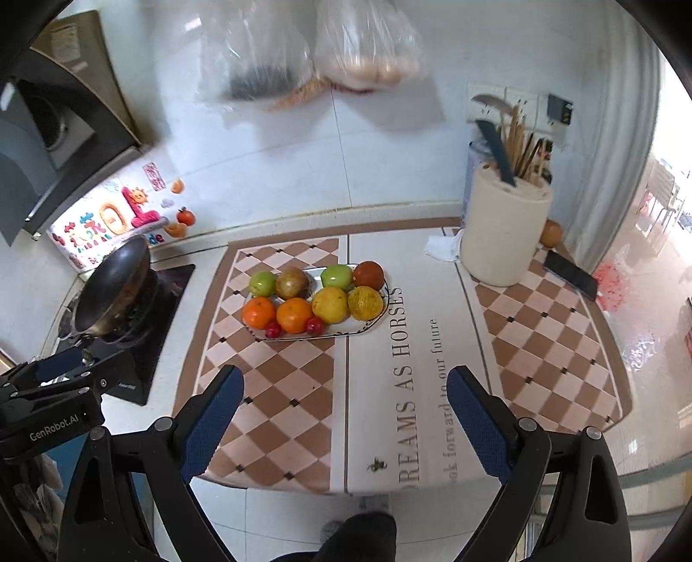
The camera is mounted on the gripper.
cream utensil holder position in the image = (504, 229)
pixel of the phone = (570, 275)
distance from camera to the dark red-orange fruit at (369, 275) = 45.4 centimeters
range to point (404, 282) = 51.4 centimeters
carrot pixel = Not in frame
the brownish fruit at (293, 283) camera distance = 47.2 centimeters
